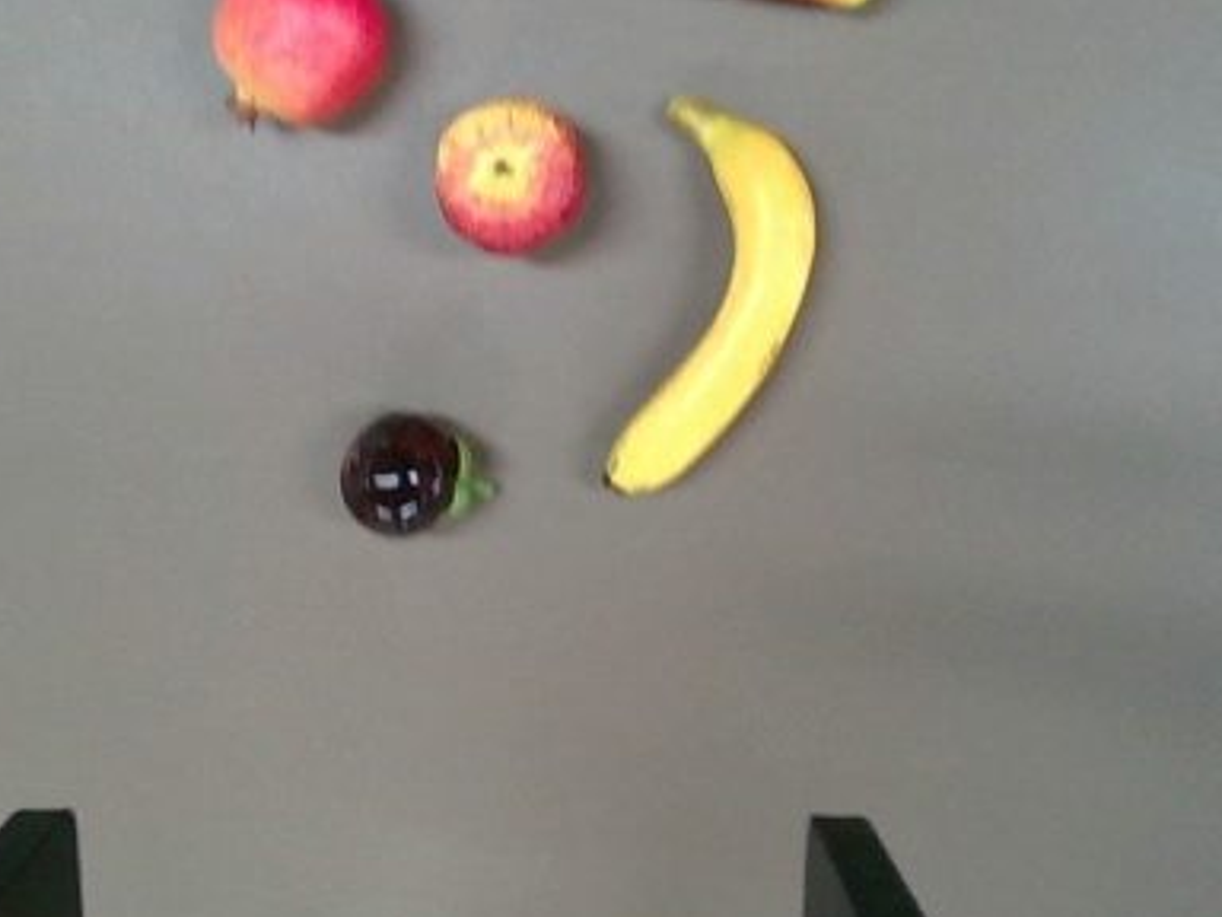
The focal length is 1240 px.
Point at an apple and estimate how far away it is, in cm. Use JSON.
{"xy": [513, 163], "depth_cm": 55.4}
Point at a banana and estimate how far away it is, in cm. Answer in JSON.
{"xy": [758, 179], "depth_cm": 57.0}
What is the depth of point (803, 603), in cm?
62.7
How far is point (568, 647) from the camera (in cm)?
64.8
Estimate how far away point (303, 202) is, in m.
0.632
